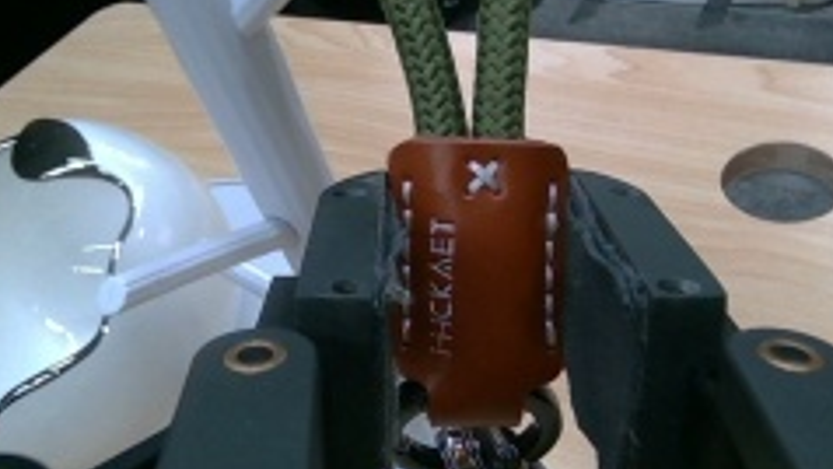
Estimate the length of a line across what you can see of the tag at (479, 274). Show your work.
Real size ≈ 3.6 cm
Edges: (479, 141), (479, 425)
Apparent size = 425 − 141 = 284 px
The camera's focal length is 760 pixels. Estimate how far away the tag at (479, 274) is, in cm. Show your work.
Depth = focal length × real size ÷ apparent size = 760 × 3.6 ÷ 284 = 9.6 cm
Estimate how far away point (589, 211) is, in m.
0.094
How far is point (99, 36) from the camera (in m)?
0.603
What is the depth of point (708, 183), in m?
0.337
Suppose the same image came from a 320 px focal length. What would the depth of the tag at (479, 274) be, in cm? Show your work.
Depth = focal length × real size ÷ apparent size = 320 × 3.6 ÷ 284 = 4.1 cm
